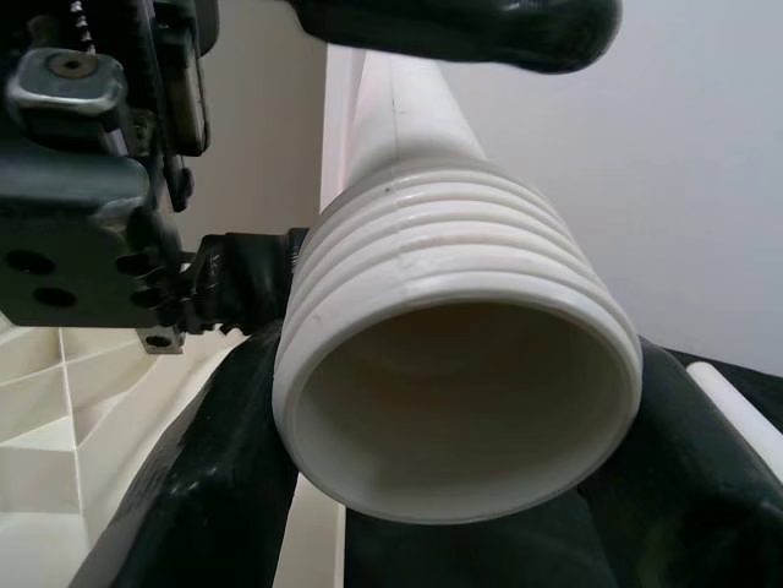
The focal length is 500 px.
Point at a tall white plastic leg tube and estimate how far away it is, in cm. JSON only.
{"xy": [480, 297], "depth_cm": 5.3}
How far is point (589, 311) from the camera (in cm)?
5.6
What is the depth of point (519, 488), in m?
0.072
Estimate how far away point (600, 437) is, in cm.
6.6
